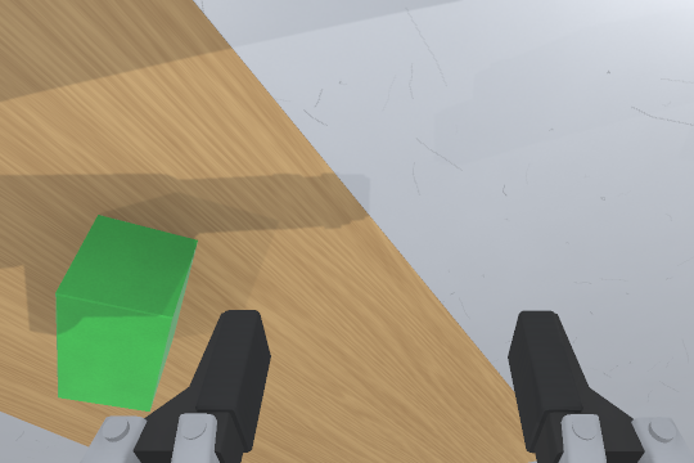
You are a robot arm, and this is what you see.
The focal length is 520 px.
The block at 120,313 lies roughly 3.5 in from the fingertips.
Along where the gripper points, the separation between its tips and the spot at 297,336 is 2.5 in.
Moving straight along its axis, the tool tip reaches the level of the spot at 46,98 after 2.1 in.
